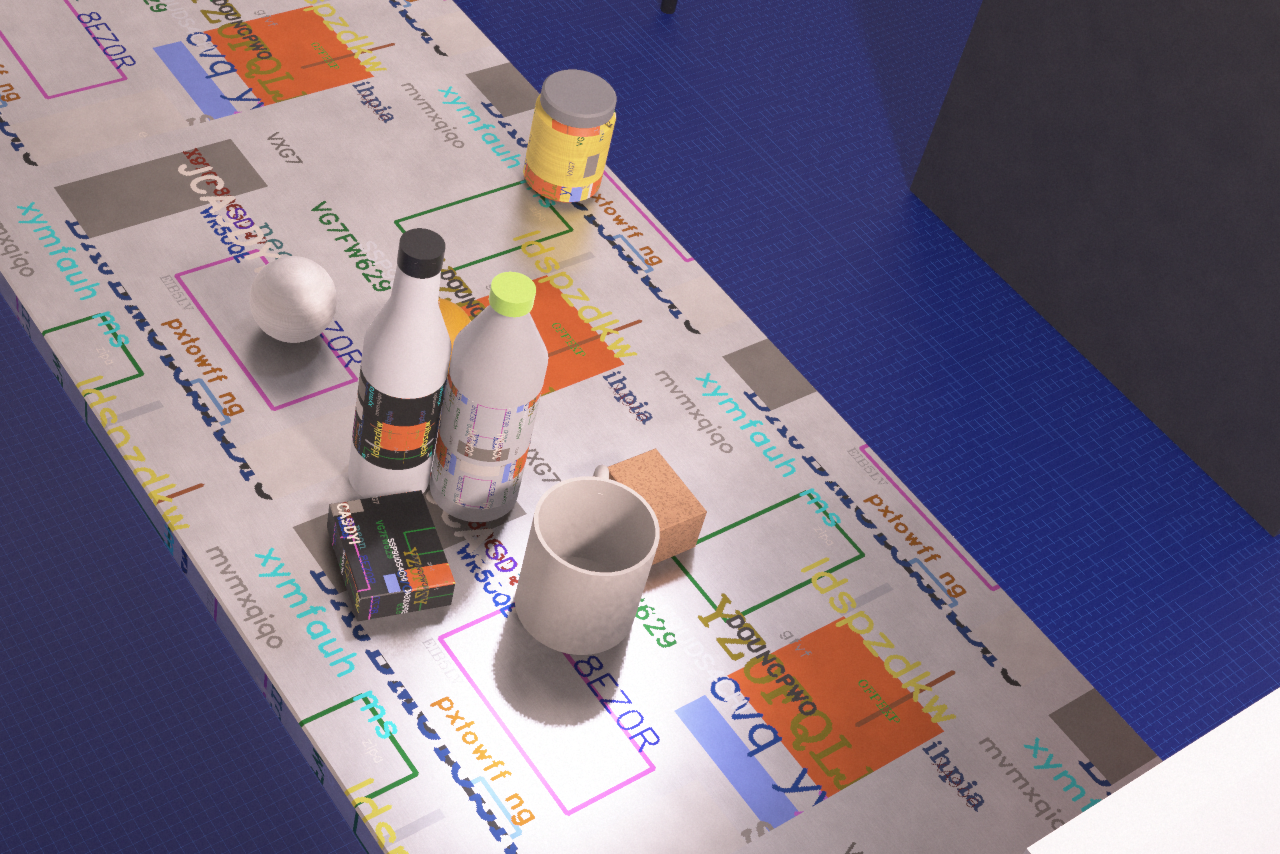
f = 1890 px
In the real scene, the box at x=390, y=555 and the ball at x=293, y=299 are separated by 0.23 m, point to point.
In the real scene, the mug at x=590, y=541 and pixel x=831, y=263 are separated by 1.80 m, point to point.
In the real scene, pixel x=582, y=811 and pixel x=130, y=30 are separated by 0.86 m, point to point.
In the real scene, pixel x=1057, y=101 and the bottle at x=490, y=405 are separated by 1.85 m, point to point.
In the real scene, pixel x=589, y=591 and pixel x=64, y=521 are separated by 1.38 m, point to point.
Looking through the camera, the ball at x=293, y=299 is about 1.42 m away.
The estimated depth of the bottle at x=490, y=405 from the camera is 1.29 m.
